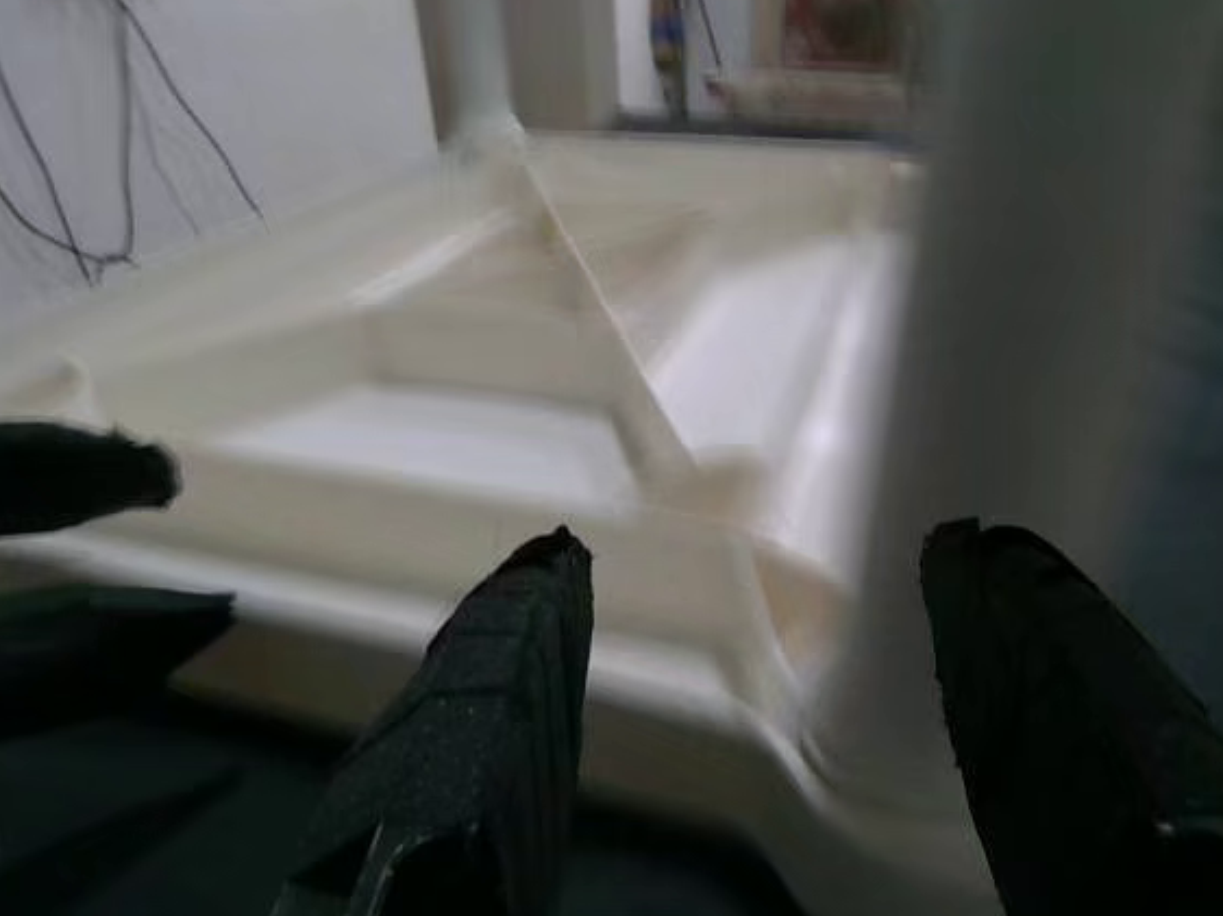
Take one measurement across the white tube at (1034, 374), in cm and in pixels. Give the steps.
True size ≈ 3.0 cm
Edges: (899, 346), (1132, 395)
Size in the image = √((1132 − 899)² + (395 − 346)²) = 238 px
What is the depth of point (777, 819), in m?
0.151
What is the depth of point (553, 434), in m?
0.278
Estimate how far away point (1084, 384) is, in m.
0.109
